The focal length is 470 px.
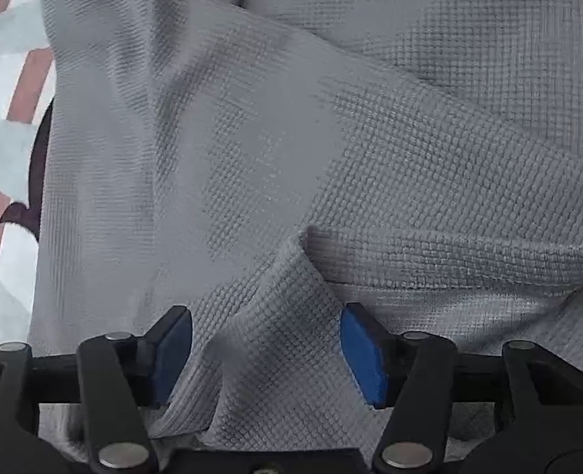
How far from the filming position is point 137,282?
185mm

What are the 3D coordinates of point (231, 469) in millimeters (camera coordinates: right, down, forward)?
(-7, 30, 56)

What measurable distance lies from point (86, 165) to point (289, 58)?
127 millimetres

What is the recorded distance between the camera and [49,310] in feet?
0.684

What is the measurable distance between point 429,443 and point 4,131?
0.361m

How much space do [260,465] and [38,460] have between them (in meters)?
0.030

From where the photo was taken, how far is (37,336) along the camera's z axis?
0.687ft

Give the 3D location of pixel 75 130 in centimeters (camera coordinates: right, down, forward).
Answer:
(-11.6, -5.7, 23.0)

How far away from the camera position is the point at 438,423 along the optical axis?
0.066 m

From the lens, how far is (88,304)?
0.198 meters

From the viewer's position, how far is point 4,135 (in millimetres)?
307

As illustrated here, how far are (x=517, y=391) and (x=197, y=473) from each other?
55mm

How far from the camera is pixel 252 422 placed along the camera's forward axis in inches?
5.39

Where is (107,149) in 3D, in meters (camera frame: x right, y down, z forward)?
(-0.091, -0.043, 0.218)

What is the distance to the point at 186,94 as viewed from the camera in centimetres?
18.6

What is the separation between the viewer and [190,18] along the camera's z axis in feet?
0.606
